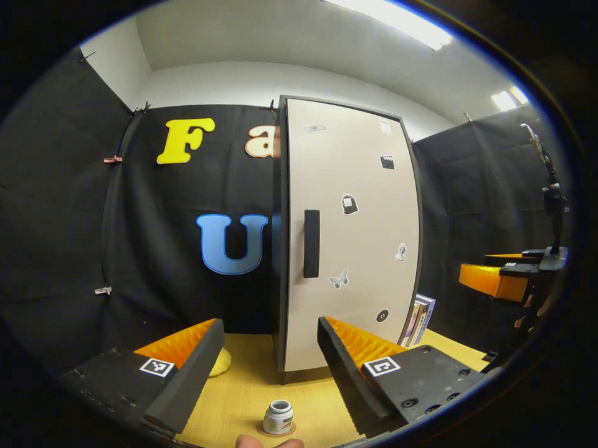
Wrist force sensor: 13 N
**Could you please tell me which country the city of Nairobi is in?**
Kenya

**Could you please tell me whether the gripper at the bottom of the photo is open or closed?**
Open

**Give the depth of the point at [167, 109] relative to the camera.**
about 77.0 centimeters

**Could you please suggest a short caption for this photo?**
Robot gripper facing a cabinet

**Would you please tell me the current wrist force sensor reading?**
13 N

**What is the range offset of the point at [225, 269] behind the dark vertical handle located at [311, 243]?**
about 38.9 centimeters

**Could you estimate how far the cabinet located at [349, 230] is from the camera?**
about 43.1 centimeters

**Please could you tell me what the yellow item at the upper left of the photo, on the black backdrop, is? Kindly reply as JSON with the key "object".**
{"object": "letter F"}

